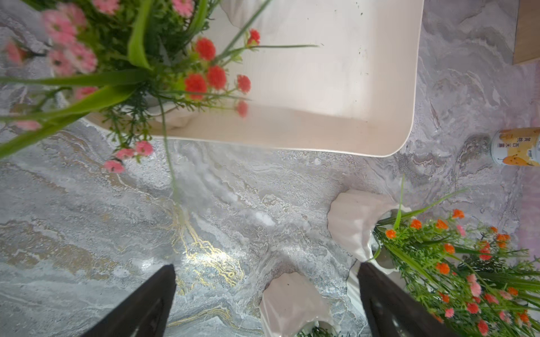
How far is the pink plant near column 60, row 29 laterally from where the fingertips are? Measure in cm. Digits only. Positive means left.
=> 7.9
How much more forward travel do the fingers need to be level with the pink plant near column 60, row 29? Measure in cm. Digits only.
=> 2.4
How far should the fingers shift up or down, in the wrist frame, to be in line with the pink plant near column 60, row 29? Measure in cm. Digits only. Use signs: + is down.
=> -9.9
